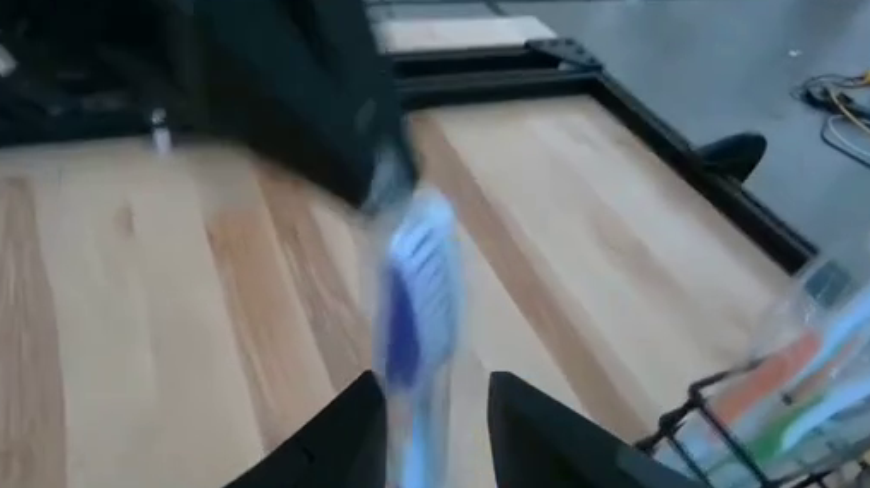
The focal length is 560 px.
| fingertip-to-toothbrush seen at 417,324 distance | 26 mm |
